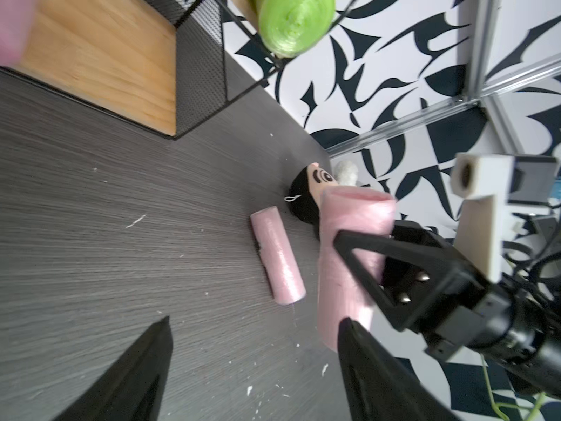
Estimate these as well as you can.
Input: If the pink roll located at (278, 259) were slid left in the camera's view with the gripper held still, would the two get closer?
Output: yes
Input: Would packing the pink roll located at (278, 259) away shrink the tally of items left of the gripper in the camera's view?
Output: no
